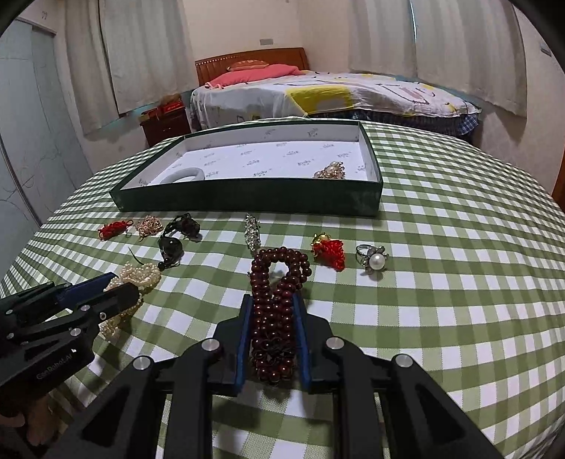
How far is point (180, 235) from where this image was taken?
204 millimetres

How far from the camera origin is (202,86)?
6.320 ft

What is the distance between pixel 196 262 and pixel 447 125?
1302 millimetres

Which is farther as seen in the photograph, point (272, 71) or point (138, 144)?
point (138, 144)

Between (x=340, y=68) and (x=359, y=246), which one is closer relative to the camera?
(x=359, y=246)

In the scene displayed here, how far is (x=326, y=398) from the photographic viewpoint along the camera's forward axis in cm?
8.9

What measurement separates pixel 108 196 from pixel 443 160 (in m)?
0.58

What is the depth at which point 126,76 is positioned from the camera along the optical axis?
1.49 metres

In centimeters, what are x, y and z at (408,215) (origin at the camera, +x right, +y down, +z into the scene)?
(11.8, -1.5, 19.0)

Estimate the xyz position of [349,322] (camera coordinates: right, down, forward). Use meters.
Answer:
(0.040, 0.054, 0.122)

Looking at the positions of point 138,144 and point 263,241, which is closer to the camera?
point 263,241

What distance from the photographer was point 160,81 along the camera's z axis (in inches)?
68.64

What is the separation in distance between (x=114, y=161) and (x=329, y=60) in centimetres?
266.8

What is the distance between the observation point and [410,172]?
0.25 m

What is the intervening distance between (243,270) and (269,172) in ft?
0.51

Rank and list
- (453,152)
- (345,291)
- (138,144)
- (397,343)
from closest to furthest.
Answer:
(397,343), (345,291), (453,152), (138,144)

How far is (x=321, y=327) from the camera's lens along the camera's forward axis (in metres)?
0.08

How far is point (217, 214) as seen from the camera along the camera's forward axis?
0.22 m

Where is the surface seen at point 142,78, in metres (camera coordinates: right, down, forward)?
(-1.381, -1.583, 1.612)

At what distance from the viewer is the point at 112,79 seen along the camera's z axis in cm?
140.6

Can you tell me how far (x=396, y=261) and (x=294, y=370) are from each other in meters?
0.10

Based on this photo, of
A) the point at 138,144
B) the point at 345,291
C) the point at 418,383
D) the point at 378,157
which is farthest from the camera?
the point at 138,144

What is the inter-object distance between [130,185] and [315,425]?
1.169 ft
